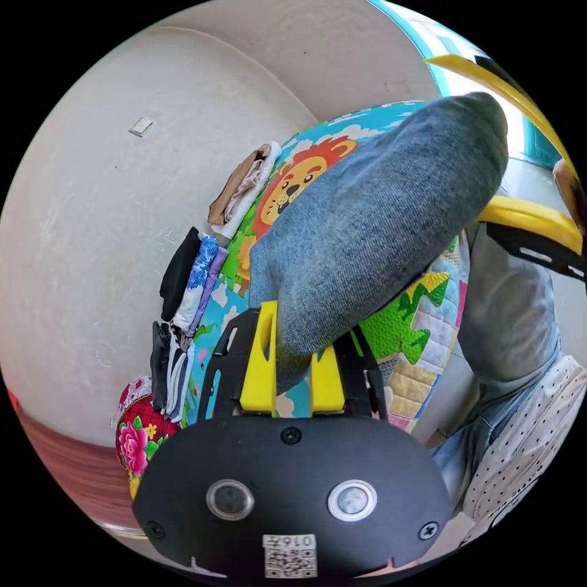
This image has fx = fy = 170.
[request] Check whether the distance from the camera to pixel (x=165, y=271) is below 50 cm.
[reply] no
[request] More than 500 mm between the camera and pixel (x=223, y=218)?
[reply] yes
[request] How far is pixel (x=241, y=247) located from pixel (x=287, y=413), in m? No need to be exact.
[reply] roughly 0.61 m
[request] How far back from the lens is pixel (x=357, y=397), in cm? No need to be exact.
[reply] roughly 6 cm
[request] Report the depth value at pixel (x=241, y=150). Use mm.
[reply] roughly 964 mm
